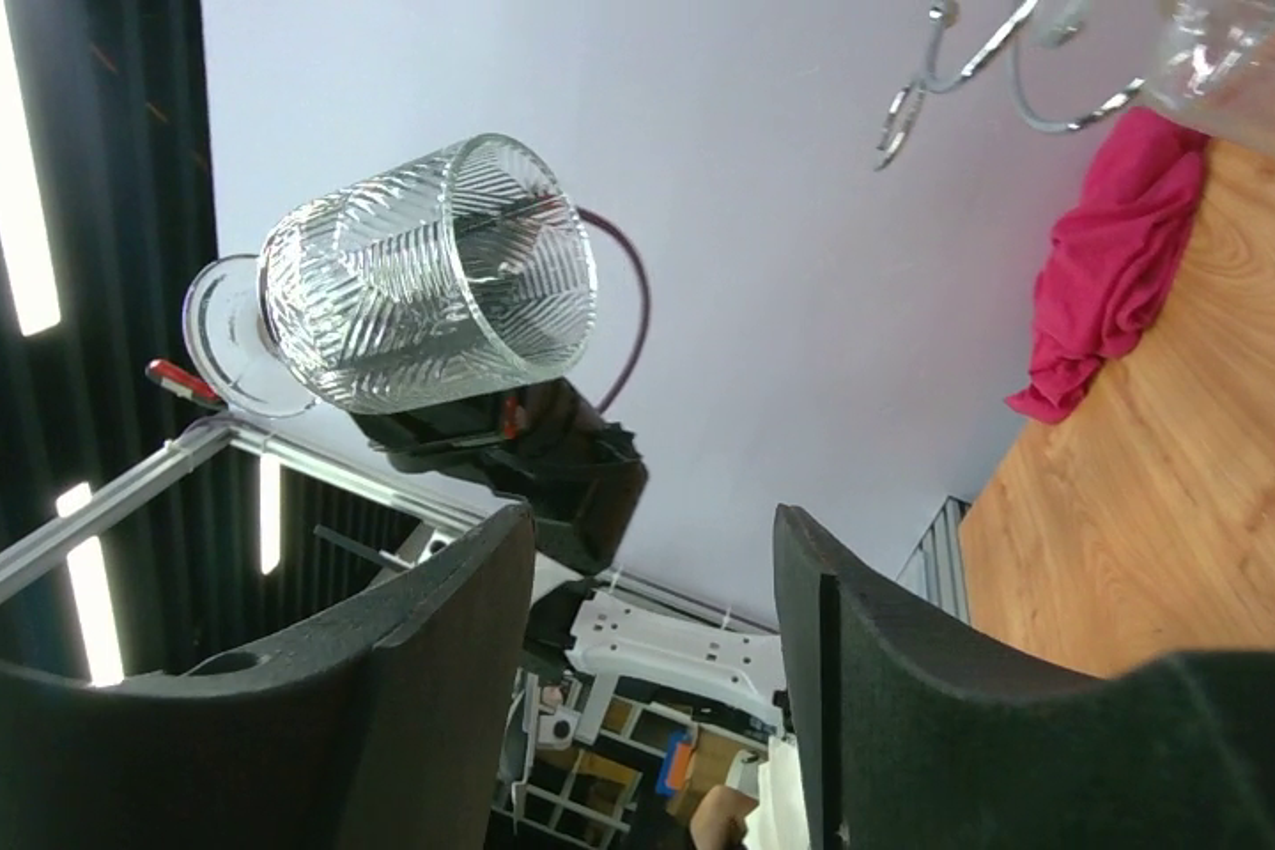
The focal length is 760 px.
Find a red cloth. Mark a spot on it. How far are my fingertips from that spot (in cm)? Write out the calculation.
Where the fingertips would meet: pixel (651, 521), depth ≈ 14.9 cm
Red cloth: pixel (1123, 234), depth ≈ 59.1 cm
Ahead = object depth − fingertip depth = 59.1 − 14.9 = 44.2 cm
Right of the fingertips ≈ 35.1 cm
Down from the fingertips ≈ -16.5 cm
Total distance = √(ahead² + right² + down²) = √(44.2² + 35.1² + (-16.5)²) = 58.8 cm
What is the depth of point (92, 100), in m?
1.962
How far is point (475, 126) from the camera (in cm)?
78.1
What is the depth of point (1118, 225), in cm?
59.4
